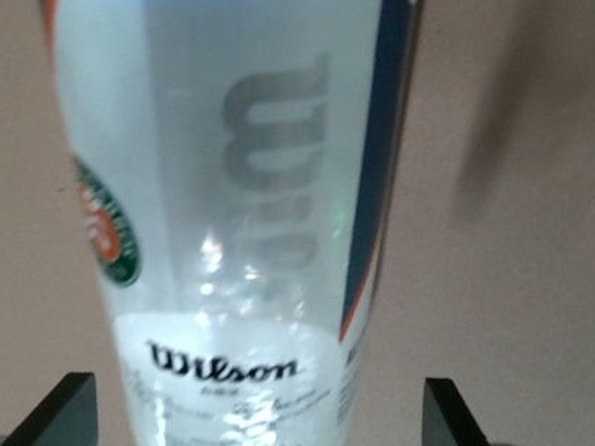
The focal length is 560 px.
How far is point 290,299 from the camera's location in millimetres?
115

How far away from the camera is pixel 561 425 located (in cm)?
23.7

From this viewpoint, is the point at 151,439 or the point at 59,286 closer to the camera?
the point at 151,439

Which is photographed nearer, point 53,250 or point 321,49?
point 321,49

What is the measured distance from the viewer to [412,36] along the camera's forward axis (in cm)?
14.7

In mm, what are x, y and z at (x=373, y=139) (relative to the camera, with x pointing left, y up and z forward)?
(-14, 15, 103)

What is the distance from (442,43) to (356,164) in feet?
0.214

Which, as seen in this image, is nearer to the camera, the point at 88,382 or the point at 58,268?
the point at 88,382

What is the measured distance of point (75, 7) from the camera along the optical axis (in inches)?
3.40

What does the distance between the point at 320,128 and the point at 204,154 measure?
20 millimetres

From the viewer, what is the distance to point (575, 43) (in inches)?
5.64

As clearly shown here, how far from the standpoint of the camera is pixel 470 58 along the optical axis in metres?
0.149

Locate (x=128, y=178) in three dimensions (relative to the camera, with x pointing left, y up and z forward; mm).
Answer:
(31, 8, 100)

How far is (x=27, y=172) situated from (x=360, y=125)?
14.0 centimetres

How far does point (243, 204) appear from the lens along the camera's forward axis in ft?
0.323

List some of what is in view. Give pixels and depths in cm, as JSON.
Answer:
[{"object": "tube", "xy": [235, 136], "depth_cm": 9.1}]

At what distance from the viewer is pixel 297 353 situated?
0.414ft

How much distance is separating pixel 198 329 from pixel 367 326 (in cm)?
11.0
